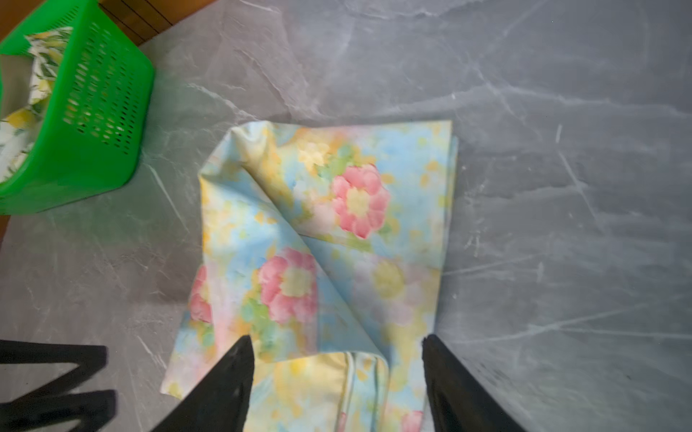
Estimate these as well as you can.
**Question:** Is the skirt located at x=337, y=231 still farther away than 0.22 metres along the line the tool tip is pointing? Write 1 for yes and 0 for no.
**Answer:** 0

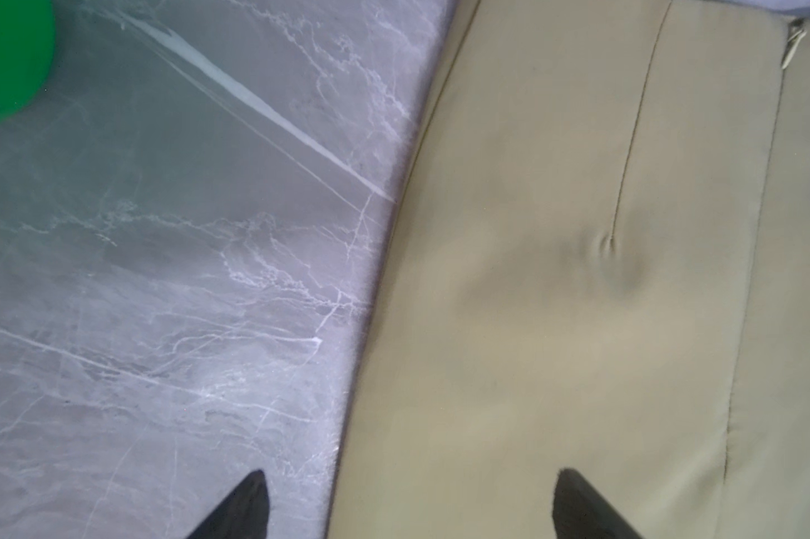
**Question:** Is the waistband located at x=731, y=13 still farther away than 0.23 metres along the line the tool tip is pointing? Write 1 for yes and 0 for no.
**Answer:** 0

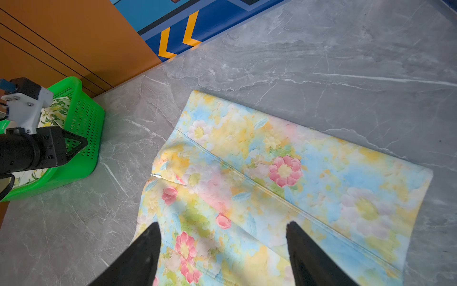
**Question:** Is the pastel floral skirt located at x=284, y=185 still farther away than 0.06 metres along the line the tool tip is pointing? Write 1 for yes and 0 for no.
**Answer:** 1

